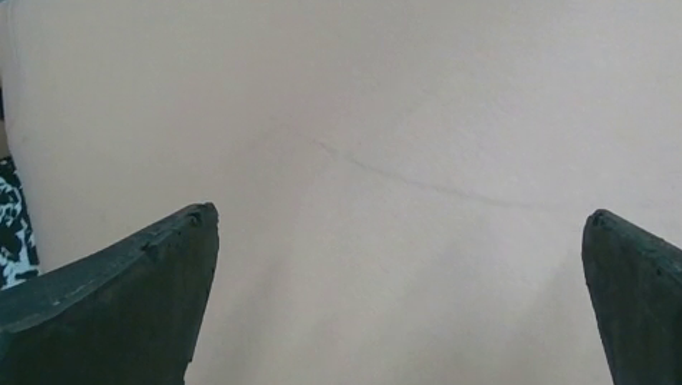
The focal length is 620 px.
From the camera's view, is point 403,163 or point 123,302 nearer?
point 123,302

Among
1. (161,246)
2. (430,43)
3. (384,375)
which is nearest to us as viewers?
(161,246)

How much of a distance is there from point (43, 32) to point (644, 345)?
25.1cm

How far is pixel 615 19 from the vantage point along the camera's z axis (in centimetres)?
20.8

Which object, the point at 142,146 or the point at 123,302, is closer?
the point at 123,302

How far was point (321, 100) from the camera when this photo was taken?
0.736ft

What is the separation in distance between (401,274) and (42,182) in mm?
143

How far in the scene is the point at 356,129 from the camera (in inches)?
8.61

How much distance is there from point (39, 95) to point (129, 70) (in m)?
0.040

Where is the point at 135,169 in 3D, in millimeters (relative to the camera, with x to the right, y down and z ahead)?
(-74, -9, 234)

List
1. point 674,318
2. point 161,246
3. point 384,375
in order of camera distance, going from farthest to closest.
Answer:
1. point 384,375
2. point 161,246
3. point 674,318

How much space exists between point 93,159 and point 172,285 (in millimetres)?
130

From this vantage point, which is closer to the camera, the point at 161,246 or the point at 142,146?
the point at 161,246

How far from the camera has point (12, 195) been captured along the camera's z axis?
497mm

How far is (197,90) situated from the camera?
0.237 metres

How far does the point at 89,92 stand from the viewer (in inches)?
9.76

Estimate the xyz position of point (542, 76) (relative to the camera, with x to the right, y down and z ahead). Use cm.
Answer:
(7.1, -4.1, 21.0)

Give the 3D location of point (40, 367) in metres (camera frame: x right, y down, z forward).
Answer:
(-0.038, 0.022, 0.085)

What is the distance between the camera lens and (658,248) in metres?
0.110

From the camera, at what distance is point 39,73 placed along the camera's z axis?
25.8 centimetres

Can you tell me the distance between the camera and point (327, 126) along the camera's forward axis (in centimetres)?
22.1

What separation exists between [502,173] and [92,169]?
150mm

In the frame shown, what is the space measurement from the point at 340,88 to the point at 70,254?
113mm
